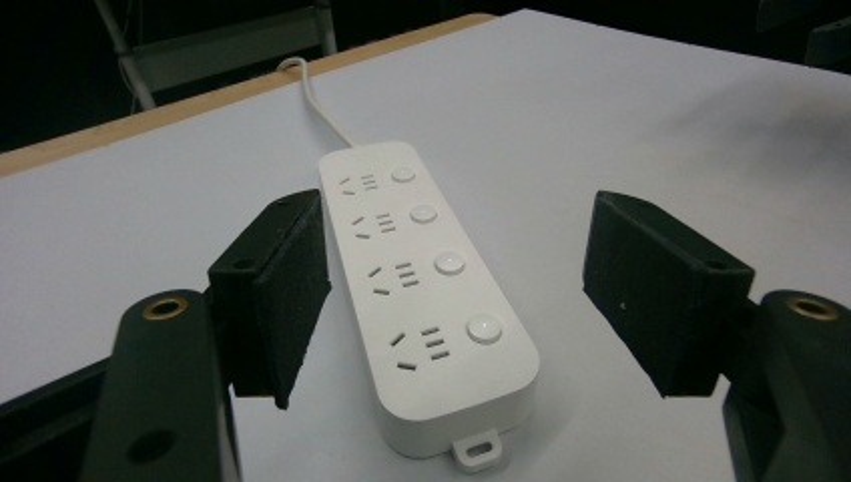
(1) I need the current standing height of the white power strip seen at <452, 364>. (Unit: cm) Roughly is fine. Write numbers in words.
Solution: Three centimetres
